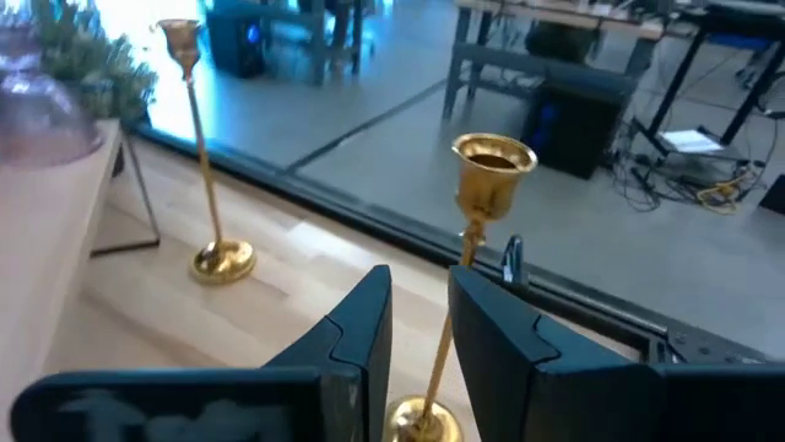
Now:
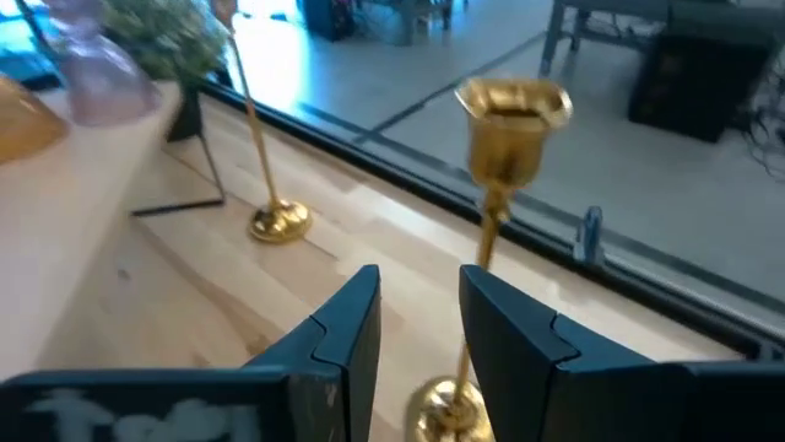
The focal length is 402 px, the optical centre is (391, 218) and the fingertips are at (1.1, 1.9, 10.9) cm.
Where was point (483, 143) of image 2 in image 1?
[470, 182]
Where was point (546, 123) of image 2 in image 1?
[521, 168]
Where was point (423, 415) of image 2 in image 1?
[396, 433]
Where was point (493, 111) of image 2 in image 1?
[475, 157]
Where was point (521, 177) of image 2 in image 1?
[498, 211]
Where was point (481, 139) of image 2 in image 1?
[468, 179]
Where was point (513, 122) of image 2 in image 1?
[493, 166]
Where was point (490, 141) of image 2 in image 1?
[476, 182]
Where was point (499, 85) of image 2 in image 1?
[481, 139]
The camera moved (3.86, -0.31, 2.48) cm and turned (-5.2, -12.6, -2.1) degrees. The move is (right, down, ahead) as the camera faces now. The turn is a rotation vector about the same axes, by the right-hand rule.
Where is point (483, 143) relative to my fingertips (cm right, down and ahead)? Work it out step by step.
Match in image 1: (470, 182)
Lens distortion: small
Without the rotation = (470, 182) rotated by (5.2, 12.6, 2.1) degrees = (571, 146)
Disparity in x = 571 - 483 = 88 px
Pixels from centre = 571 - 391 = 180 px
Depth = (focal length · move right - pixels from centre · move ahead) / disparity = (402 · 3.86 - 180 · 2.48) / 88 = (1551.72 - 446.4) / 88 = 1105.32 / 88 = 12.6 cm
Right of the camera = (x - centre x) · depth / focal length = (483 - 391) · 12.6 / 402 = 2.9 cm
Down from the camera = (y - centre y) · depth / focal length = (143 - 218) · 12.6 / 402 = -2.4 cm
Offset = (right, down, depth) - fingertips = (2.9, -2.4, 12.6) - (1.1, 1.9, 10.9) = (1.8, -4.3, 1.7) cm
Is that point where the fingertips would close? no
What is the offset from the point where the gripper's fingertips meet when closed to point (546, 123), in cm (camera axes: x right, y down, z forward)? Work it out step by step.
Match in image 1: (521, 168)
Lens distortion: small
Without the rotation = (521, 168) rotated by (5.2, 12.6, 2.1) degrees = (634, 130)
Disparity in x = 634 - 546 = 88 px
Pixels from centre = 634 - 391 = 243 px
Depth = (focal length · move right - pixels from centre · move ahead) / disparity = (402 · 3.86 - 243 · 2.48) / 88 = (1551.72 - 602.64) / 88 = 949.08 / 88 = 10.8 cm
Right of the camera = (x - centre x) · depth / focal length = (546 - 391) · 10.8 / 402 = 4.2 cm
Down from the camera = (y - centre y) · depth / focal length = (123 - 218) · 10.8 / 402 = -2.6 cm
Offset = (right, down, depth) - fingertips = (4.2, -2.6, 10.8) - (1.1, 1.9, 10.9) = (3.1, -4.5, -0.1) cm
Is that point where the fingertips would close? no
